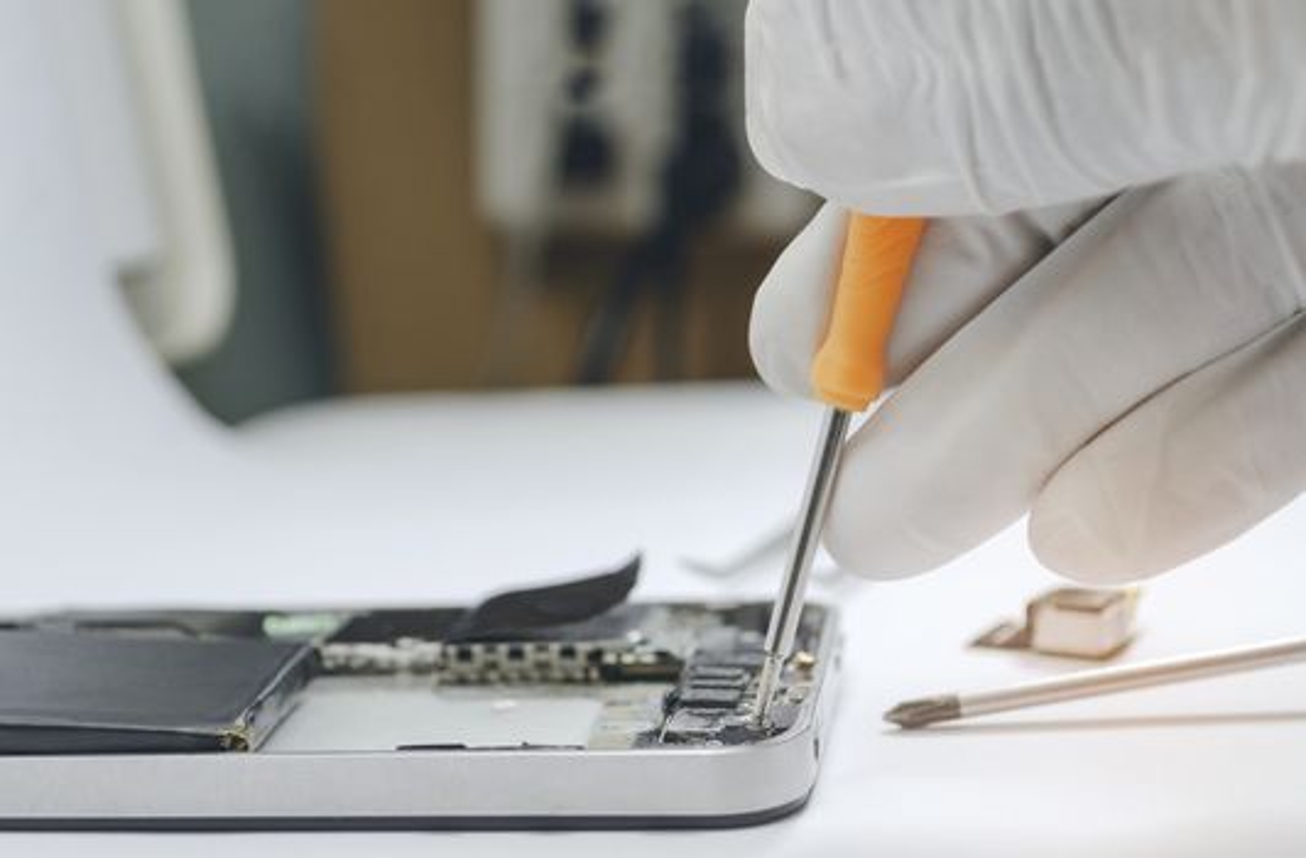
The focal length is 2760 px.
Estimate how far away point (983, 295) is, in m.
0.340
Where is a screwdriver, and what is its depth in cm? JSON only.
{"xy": [841, 395], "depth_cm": 32.3}
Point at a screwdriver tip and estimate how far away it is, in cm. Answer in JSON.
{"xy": [924, 712], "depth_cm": 34.3}
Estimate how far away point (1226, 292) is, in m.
0.324
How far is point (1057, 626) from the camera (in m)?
0.376
